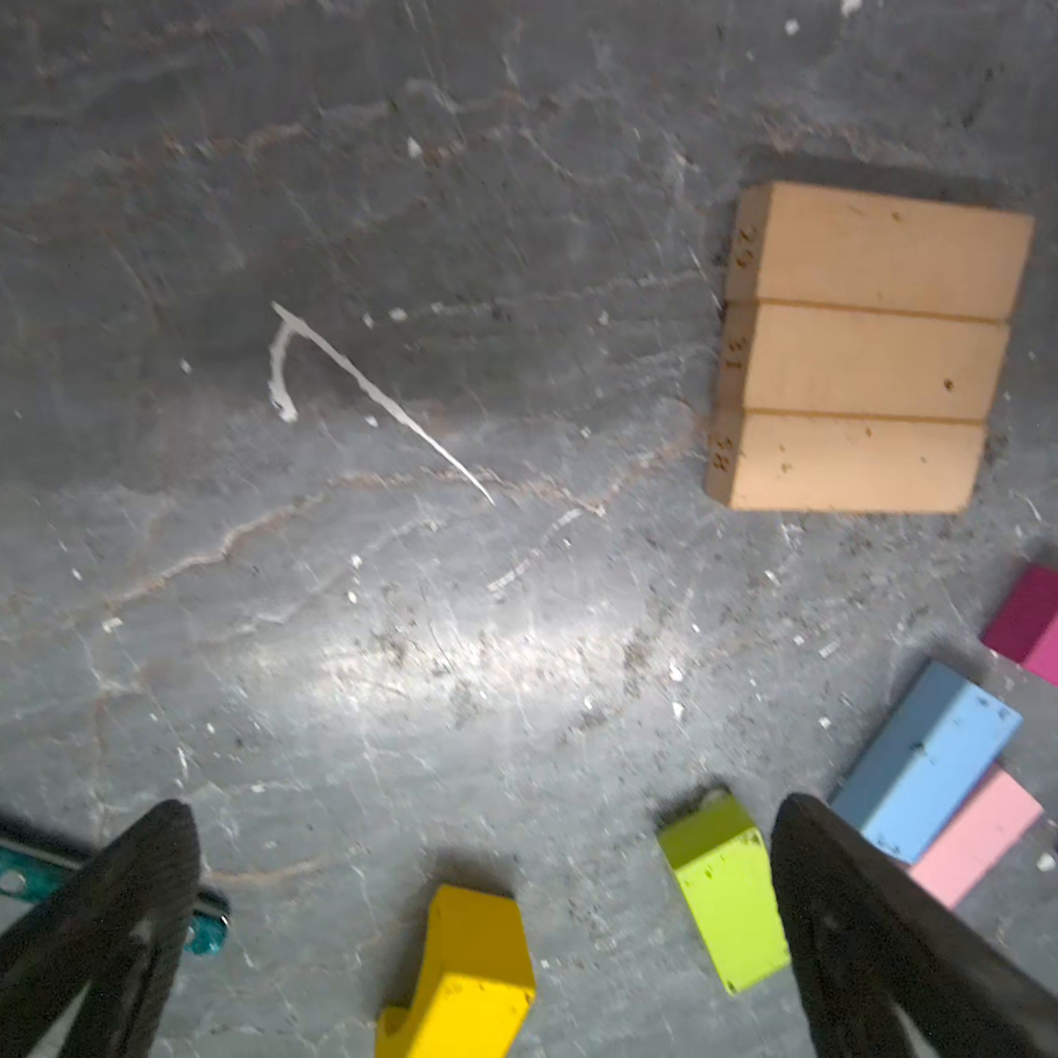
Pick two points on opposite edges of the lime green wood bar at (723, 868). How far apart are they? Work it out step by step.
Physical span ≈ 6.3 cm
Edge pixels: (698, 810), (770, 974)
Apparent span = √((770 − 698)² + (974 − 810)²) = 179 px
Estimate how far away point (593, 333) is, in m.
0.154
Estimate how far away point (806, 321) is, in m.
0.148
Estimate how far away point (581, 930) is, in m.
0.205
